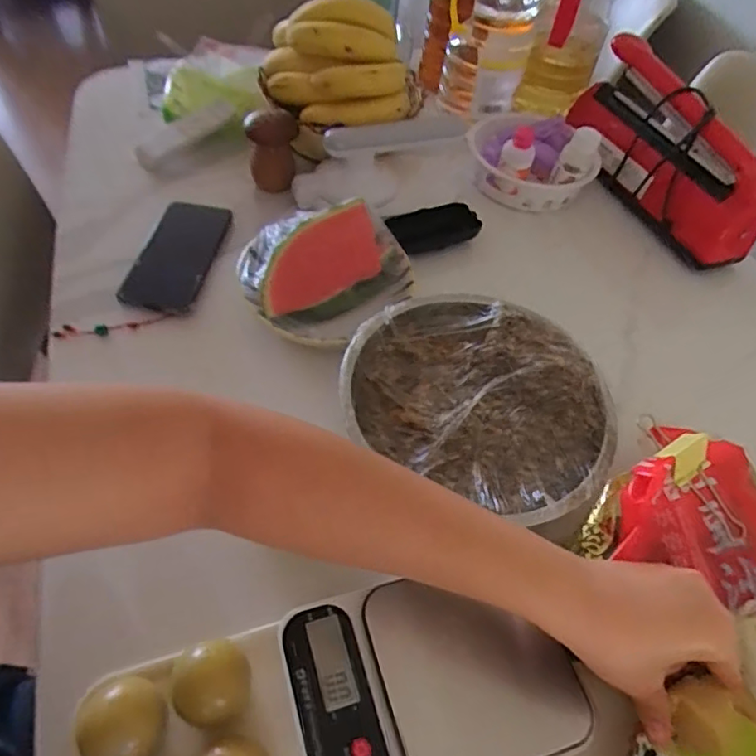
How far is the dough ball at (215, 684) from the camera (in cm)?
36.4
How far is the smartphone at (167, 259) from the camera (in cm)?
62.8
